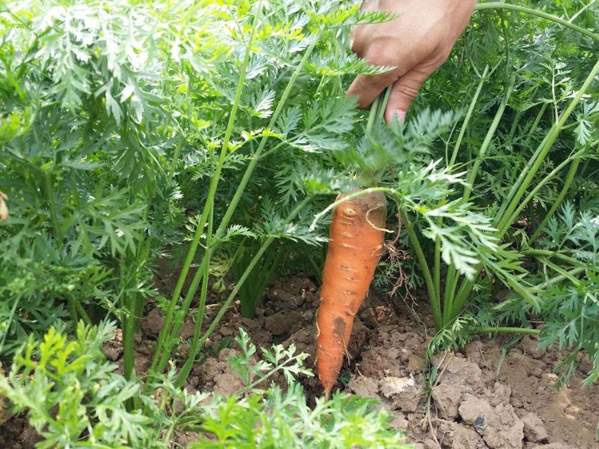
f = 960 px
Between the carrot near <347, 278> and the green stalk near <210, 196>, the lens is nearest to the green stalk.
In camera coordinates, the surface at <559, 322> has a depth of 0.861 m.
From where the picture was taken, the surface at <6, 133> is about 0.676 m away.
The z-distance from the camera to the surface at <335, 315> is 0.939 m.
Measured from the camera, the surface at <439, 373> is 0.947 m away.
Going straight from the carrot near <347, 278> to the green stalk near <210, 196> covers 0.197 m.
